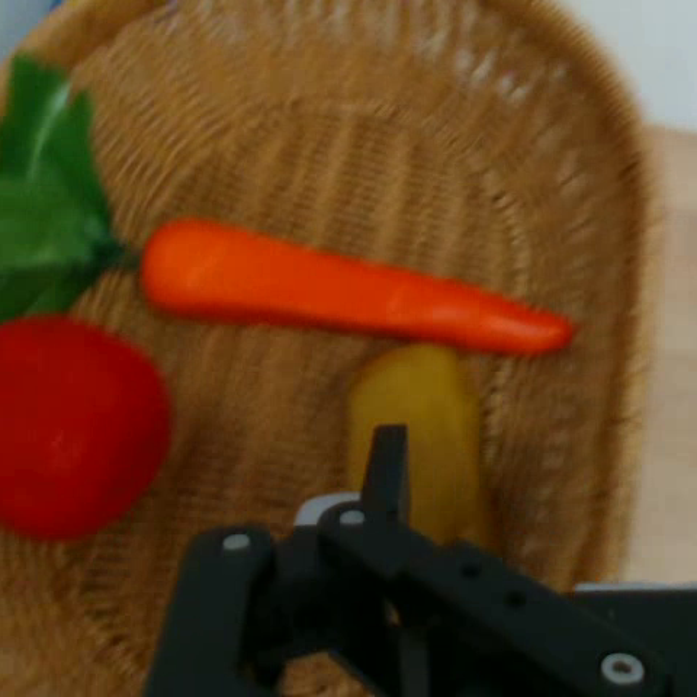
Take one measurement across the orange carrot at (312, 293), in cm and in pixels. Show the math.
True size: about 17.3 cm
Opposite edges: (143, 259), (567, 344)
Apparent size = sqrt((567 - 143)^2 + (344 - 259)^2) = 432 px
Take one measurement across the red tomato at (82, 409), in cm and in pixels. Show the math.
True size: about 7.7 cm
Opposite edges: (82, 323), (82, 537)
Apparent size = 537 - 323 = 214 px
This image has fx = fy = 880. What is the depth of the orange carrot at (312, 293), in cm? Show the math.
Depth = focal length * true size / apparent size = 880 * 17.3 / 432 = 35.2 cm
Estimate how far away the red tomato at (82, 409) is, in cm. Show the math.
Depth = focal length * true size / apparent size = 880 * 7.7 / 214 = 31.7 cm
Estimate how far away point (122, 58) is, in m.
0.391
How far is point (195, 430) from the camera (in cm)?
36.2
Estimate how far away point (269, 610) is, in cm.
13.1
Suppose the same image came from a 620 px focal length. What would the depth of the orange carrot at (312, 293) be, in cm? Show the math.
Depth = focal length * true size / apparent size = 620 * 17.3 / 432 = 24.8 cm
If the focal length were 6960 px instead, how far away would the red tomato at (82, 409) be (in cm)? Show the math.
Depth = focal length * true size / apparent size = 6960 * 7.7 / 214 = 250.4 cm
